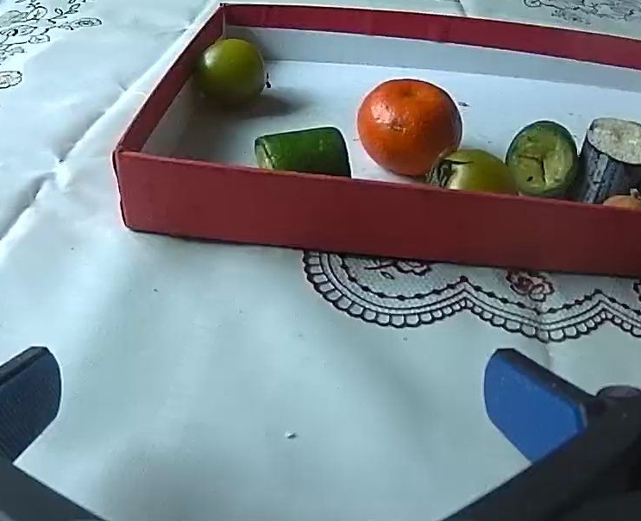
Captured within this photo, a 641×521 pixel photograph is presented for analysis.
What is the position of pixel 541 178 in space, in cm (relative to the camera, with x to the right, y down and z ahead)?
(9.3, -3.3, 25.8)

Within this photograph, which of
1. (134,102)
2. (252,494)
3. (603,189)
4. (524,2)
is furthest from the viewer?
(524,2)

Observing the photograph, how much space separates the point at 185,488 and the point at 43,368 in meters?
0.049

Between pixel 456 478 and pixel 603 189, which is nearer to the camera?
pixel 456 478

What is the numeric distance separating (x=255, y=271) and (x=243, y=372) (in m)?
0.046

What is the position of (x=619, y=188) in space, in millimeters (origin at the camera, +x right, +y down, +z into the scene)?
(124, -27, 243)

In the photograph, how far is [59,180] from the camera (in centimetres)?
26.0

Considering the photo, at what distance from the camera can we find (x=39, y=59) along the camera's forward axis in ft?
1.216

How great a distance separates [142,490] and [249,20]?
28.8 cm

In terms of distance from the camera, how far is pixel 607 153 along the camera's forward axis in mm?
242

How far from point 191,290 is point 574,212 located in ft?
0.433

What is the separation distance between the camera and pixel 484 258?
0.225 m

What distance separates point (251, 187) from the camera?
0.699ft

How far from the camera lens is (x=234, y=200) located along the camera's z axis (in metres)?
0.218

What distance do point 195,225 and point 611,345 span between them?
15.1 cm

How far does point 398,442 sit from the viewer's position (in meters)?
0.169

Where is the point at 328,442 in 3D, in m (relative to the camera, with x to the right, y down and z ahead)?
(0.002, 0.049, 0.168)

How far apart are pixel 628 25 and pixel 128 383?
0.527m

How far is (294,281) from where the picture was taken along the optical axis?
0.719ft

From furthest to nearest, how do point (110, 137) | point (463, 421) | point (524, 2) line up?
point (524, 2)
point (110, 137)
point (463, 421)

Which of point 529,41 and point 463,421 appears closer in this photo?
point 463,421

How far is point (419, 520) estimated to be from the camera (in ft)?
0.487

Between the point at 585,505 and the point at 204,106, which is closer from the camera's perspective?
the point at 585,505
